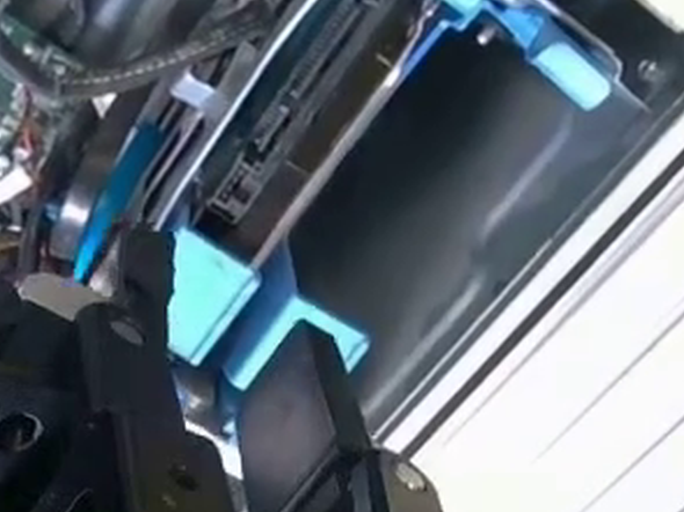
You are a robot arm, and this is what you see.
[request] Which is farther from the spot the photo was taken from, point (263, 193) or point (557, 334)?
[reply] point (557, 334)
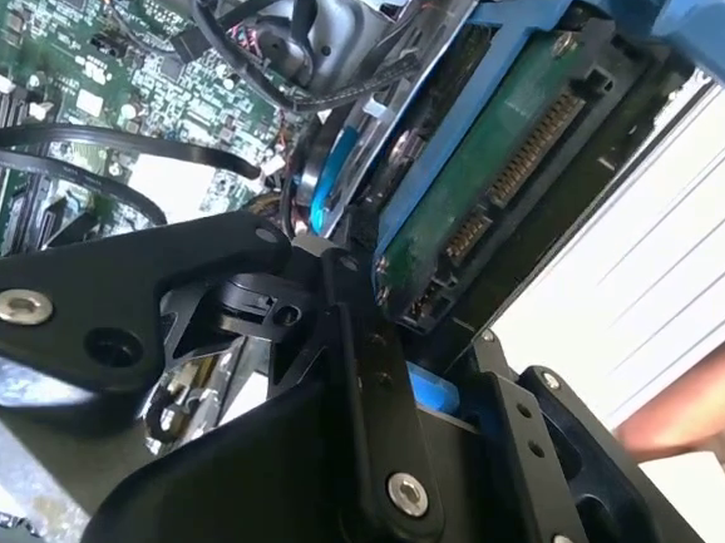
[request] Which is farther from the spot the photo was taken from, point (582, 181) or point (39, 257)?
[reply] point (582, 181)
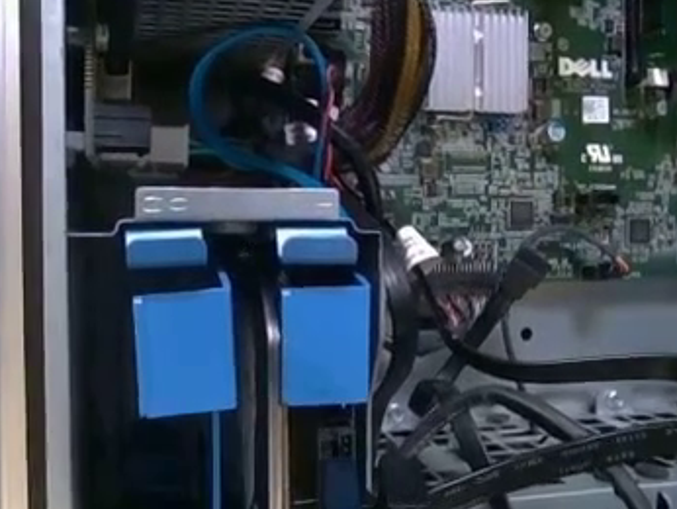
[request] Which is farther from the spot the photo was taken from, point (257, 241) or point (662, 318)?
[reply] point (662, 318)
